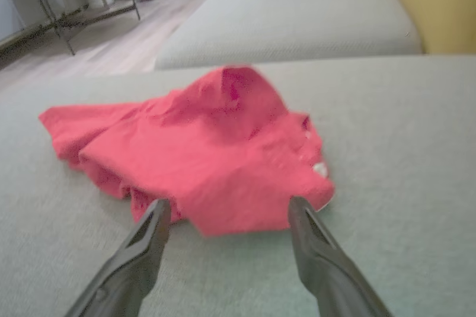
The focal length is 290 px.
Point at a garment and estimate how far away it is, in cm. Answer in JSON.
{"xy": [201, 149], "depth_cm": 20.2}
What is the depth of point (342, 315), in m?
0.07
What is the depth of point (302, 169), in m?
0.20
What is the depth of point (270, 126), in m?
0.22
